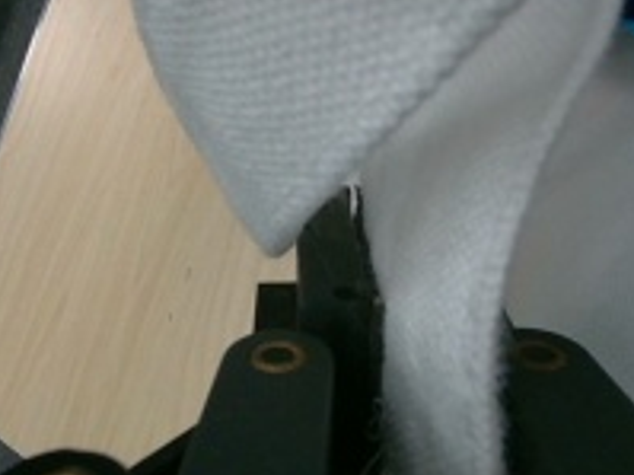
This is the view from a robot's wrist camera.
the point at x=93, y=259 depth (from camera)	0.515 m
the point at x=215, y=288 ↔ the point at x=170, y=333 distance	0.048 m
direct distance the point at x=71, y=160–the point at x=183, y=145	0.103 m
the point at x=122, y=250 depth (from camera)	0.505 m
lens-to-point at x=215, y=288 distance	0.473 m
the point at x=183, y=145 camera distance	0.485 m
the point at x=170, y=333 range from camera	0.487 m
